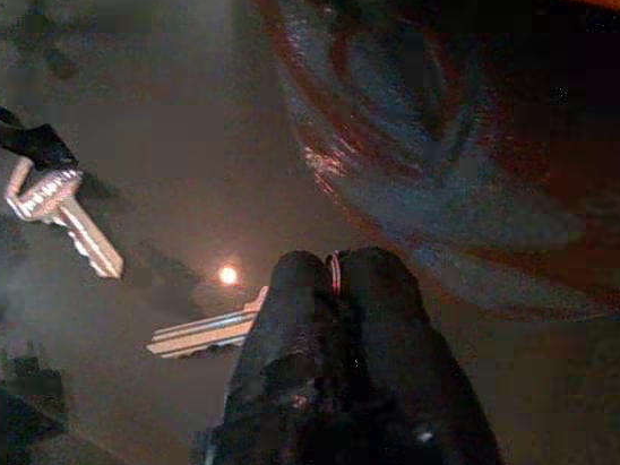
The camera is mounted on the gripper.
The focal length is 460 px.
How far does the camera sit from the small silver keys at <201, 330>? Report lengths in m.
0.157 metres

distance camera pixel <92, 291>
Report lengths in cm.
17.2 centimetres

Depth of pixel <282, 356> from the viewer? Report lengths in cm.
6.2 centimetres

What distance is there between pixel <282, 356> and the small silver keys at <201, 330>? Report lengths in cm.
10.1 centimetres

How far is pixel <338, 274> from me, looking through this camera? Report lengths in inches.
3.4 inches

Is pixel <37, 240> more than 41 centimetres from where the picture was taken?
no

